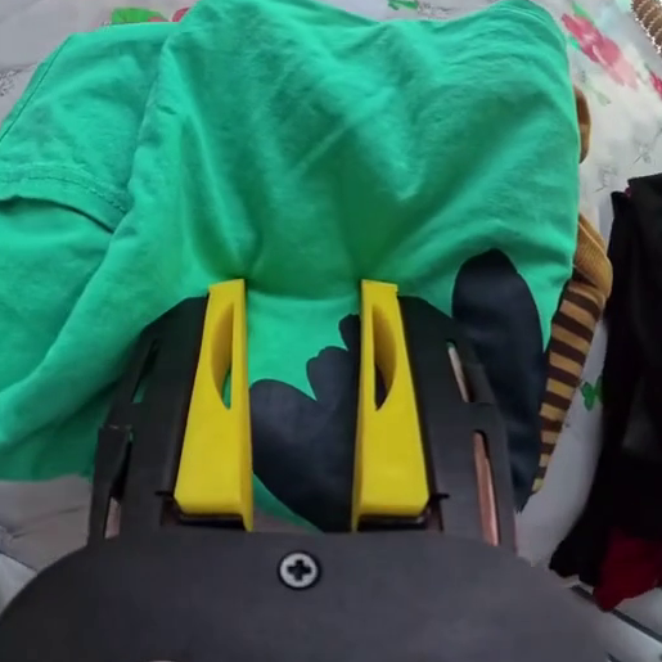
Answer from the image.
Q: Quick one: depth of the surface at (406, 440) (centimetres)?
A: 7.4
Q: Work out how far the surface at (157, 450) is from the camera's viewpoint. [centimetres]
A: 6.7
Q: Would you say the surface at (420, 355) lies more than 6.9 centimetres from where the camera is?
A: yes
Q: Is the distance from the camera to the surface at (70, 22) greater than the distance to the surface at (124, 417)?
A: yes
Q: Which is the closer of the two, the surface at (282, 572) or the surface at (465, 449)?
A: surface at (282, 572)
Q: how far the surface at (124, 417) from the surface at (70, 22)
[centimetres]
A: 36.2
